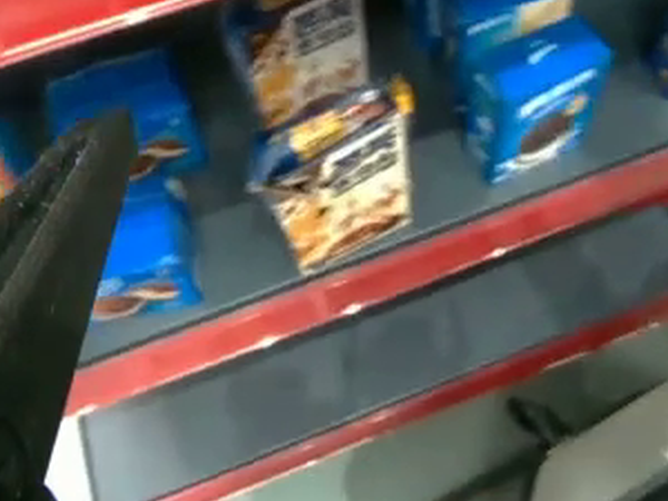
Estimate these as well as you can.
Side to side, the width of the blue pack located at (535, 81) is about 12.0cm.
